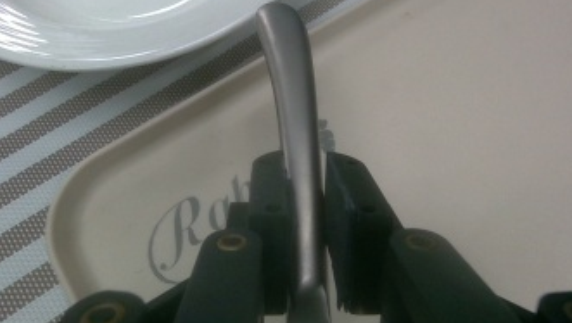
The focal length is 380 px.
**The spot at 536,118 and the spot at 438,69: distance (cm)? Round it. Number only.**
5

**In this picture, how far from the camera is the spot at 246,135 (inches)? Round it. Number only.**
7

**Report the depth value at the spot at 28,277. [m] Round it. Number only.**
0.15

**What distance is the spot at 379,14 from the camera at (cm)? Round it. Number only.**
21

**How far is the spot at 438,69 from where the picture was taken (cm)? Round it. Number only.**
20

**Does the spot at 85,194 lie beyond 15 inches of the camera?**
no

